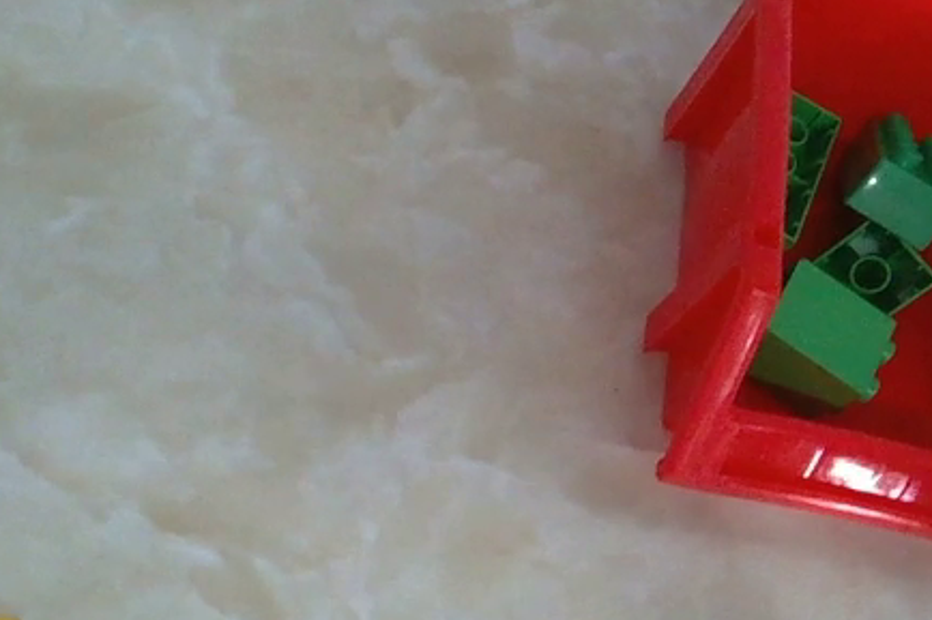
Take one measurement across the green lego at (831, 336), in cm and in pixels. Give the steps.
Actual size ≈ 3.7 cm
Edge pixels: (807, 395), (851, 290)
Size in the image = √((851 − 807)² + (395 − 290)²) = 114 px
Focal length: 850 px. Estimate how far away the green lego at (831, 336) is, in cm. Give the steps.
Distance = focal length × actual size / size in the image = 850 × 3.7 / 114 = 27.6 cm
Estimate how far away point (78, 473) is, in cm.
24.5
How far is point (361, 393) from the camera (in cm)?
27.0
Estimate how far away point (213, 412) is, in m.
0.259
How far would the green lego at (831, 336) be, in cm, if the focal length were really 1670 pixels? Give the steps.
Distance = focal length × actual size / size in the image = 1670 × 3.7 / 114 = 54.2 cm
